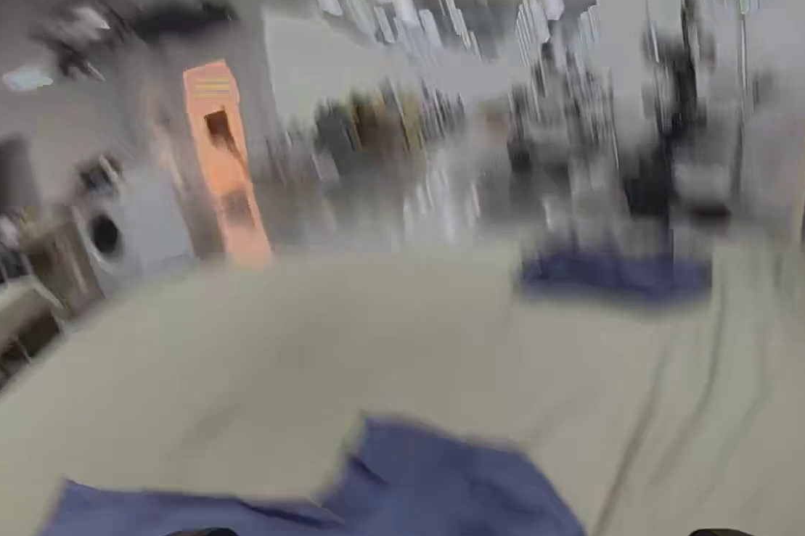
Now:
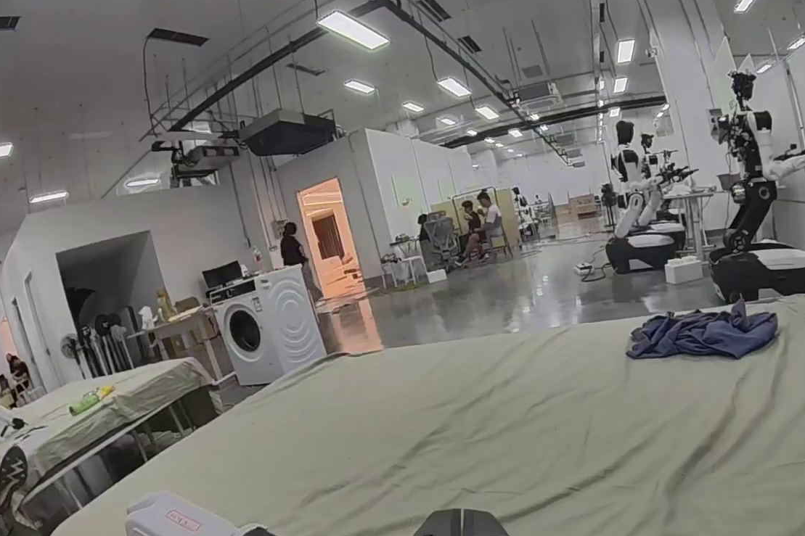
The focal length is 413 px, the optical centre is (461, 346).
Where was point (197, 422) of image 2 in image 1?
[47, 347]
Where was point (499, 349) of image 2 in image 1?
[353, 272]
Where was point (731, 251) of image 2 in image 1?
[647, 175]
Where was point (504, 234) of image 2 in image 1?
[405, 131]
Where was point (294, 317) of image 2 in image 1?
[159, 222]
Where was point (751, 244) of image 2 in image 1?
[670, 171]
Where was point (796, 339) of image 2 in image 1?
[734, 302]
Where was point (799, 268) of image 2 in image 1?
[719, 204]
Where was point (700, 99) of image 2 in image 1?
[636, 19]
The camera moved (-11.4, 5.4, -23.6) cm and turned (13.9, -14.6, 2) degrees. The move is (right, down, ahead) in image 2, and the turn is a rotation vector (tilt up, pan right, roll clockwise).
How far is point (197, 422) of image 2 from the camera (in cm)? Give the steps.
Match in image 1: (47, 347)
Lens distortion: too large to triangulate
Estimated depth ≈ 190.0 cm
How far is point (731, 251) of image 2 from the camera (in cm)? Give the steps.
Match in image 1: (647, 175)
Lens distortion: too large to triangulate
Estimated depth ≈ 231.0 cm
